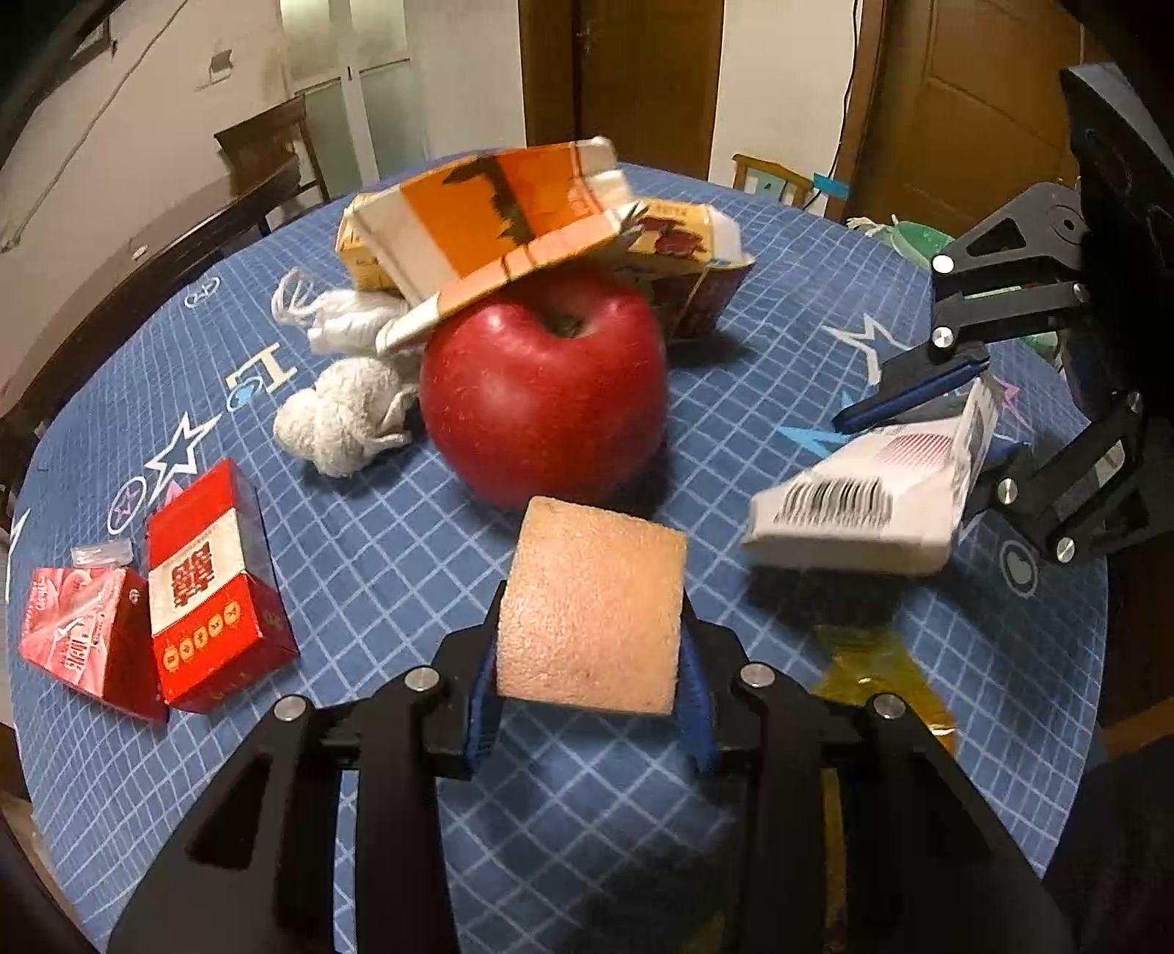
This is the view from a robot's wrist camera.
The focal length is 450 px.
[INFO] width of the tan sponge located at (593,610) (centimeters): 4.0
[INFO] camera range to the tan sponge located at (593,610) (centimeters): 9.7
